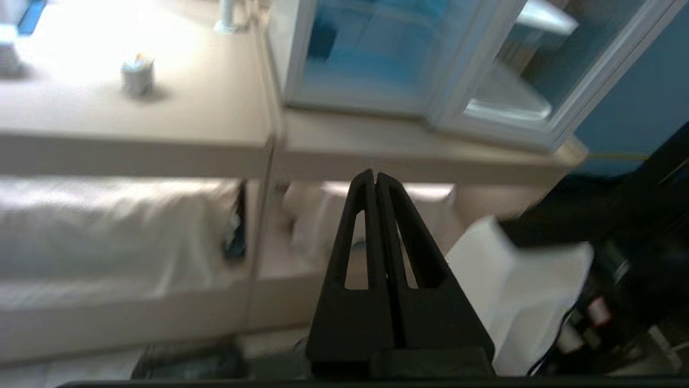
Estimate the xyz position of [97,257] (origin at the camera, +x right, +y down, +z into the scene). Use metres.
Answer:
(-0.615, 0.147, 0.861)

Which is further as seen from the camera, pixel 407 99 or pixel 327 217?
pixel 327 217

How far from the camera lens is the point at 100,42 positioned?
0.736 metres

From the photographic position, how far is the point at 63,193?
816 millimetres

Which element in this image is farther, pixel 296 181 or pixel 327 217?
pixel 327 217

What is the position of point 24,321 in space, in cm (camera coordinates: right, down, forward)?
(-80.7, 31.0, 87.4)

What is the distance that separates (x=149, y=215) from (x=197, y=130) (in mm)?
360

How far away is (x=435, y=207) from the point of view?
3.616 ft

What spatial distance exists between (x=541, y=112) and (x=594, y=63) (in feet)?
0.541

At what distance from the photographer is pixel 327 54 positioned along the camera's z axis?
2.727ft

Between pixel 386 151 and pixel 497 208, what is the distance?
2.231 ft

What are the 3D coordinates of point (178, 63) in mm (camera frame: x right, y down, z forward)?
(-364, -292, 758)

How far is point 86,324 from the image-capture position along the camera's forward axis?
0.958 m

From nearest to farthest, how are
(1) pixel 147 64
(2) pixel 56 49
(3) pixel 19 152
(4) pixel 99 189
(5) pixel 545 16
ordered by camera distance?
(3) pixel 19 152 < (1) pixel 147 64 < (2) pixel 56 49 < (4) pixel 99 189 < (5) pixel 545 16

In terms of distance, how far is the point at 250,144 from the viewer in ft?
2.104

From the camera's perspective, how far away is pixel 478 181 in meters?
0.907

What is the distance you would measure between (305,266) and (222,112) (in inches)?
22.12

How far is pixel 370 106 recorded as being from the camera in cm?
80.0

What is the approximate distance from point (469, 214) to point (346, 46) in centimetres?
81.1

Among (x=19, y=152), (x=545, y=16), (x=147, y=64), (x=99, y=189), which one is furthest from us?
(x=545, y=16)

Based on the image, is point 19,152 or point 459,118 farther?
point 459,118

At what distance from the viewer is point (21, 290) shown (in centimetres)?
81.5

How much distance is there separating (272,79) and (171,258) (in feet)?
1.730
